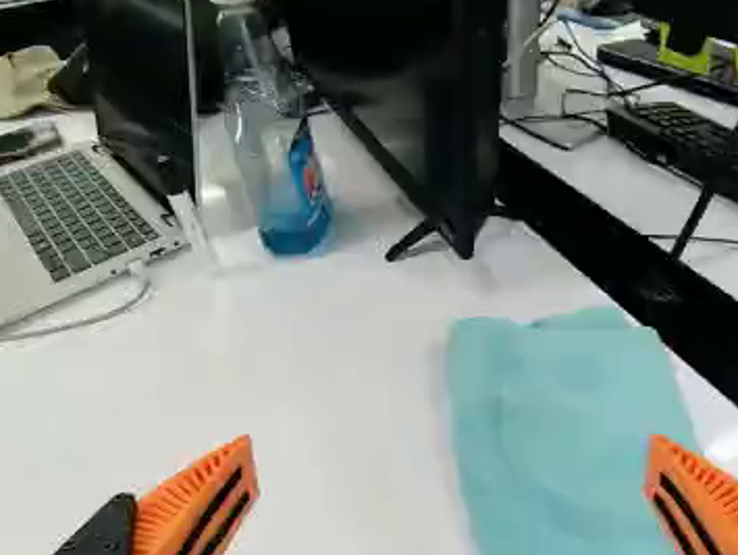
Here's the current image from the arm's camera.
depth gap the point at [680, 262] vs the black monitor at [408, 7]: 0.059 m
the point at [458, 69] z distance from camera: 0.342 m
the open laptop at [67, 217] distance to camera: 0.609 m
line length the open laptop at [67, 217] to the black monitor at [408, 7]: 0.442 m
